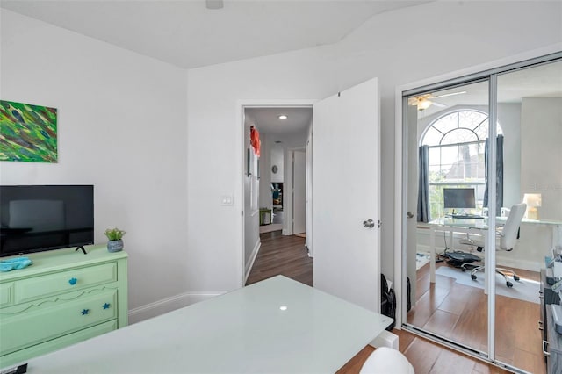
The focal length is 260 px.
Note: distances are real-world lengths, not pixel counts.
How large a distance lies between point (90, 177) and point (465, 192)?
2991mm

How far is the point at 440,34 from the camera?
1936 mm

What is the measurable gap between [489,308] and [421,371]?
2.17 feet

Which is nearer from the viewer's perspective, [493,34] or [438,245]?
[493,34]

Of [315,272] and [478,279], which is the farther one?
[315,272]

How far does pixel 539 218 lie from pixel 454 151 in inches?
26.9

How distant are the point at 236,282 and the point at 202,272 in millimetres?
374

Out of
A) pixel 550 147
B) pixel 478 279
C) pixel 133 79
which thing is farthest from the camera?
pixel 133 79

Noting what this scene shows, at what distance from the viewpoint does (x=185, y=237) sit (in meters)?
2.66

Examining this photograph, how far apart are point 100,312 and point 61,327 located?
0.67 ft

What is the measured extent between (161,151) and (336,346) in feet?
7.50

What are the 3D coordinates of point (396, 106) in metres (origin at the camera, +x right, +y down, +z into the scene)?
(0.98, -0.68, 2.17)

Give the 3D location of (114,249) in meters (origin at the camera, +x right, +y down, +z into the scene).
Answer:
(-1.24, 0.47, 1.91)

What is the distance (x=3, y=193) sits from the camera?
1.61 m

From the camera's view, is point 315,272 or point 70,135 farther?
point 315,272

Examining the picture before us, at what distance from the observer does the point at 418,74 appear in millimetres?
2064

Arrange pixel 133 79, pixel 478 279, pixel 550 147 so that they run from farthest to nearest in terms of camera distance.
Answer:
1. pixel 133 79
2. pixel 478 279
3. pixel 550 147

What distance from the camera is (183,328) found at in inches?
38.3

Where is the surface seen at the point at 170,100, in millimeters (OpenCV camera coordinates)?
(-1098, -862, 2547)

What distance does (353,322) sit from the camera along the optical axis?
1.03m

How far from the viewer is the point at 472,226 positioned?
77.2 inches

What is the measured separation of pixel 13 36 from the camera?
180cm

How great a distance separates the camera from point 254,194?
14.5 feet
